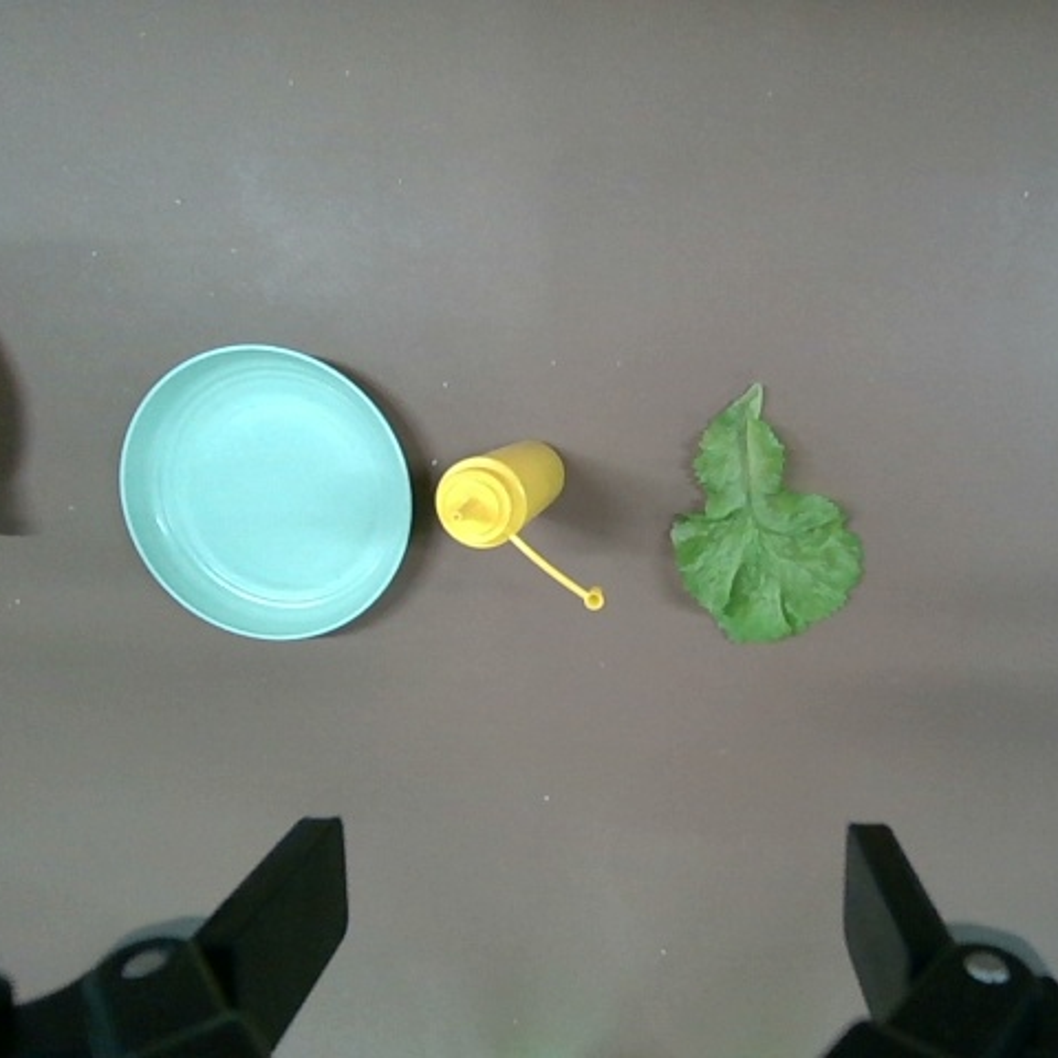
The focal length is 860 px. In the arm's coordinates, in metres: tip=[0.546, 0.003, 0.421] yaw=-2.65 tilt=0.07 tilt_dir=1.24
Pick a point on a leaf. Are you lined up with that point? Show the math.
Leaf: at (770, 560)
Spot straight below the gripper: (670, 517)
Error right in the image ≈ 0.066 m
Error up in the image ≈ -0.027 m
Image right, in the arm's axes = (cos(yaw), sin(yaw)) = (cos(-2.65), sin(-2.65)) = (-0.882, -0.472)
Image up, in the arm's axes = (-sin(yaw), cos(yaw)) = (0.472, -0.882)
Move = error right × image right + error up × image up = 0.066 × (-0.882, -0.472) + (-0.027) × (0.472, -0.882) = (-0.071, -0.007) m
New position = tip + move = (0.546, 0.003) + (-0.071, -0.007) = (0.475, -0.004) m
Distance to move = √((-0.071)² + (-0.007)²) = 0.071 m
Lined up (within 0.02 m)? 0.071 ≥ 0.02, so no
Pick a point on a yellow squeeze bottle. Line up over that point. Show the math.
Yellow squeeze bottle: at (490, 494)
Spot straight below the gripper: (670, 517)
Error right in the image ≈ -0.086 m
Error up in the image ≈ 0.035 m
Image right, in the arm's axes = (cos(yaw), sin(yaw)) = (cos(-2.65), sin(-2.65)) = (-0.882, -0.472)
Image up, in the arm's axes = (-sin(yaw), cos(yaw)) = (0.472, -0.882)
Move = error right × image right + error up × image up = -0.086 × (-0.882, -0.472) + 0.035 × (0.472, -0.882) = (0.092, 0.010) m
New position = tip + move = (0.546, 0.003) + (0.092, 0.010) = (0.638, 0.013) m
Distance to move = √(0.092² + 0.010²) = 0.093 m
Lined up before the move (within 0.02 m)? 0.093 ≥ 0.02, so no
